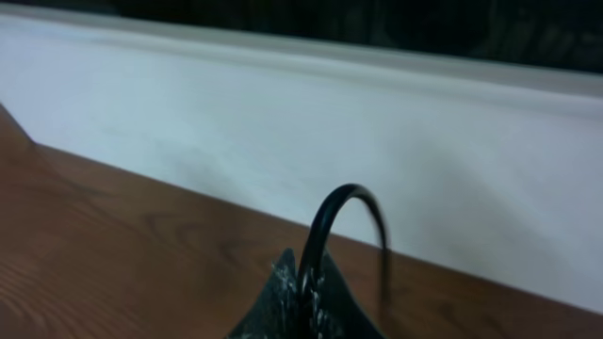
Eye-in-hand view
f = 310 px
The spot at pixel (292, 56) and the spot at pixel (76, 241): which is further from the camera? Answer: The spot at pixel (76, 241)
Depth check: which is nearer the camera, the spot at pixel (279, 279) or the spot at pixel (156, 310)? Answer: The spot at pixel (279, 279)
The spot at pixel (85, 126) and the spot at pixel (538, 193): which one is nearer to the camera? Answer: The spot at pixel (538, 193)
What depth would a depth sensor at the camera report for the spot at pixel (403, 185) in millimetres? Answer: 485 millimeters
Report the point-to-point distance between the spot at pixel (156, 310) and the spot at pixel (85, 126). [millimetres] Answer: 469 millimeters
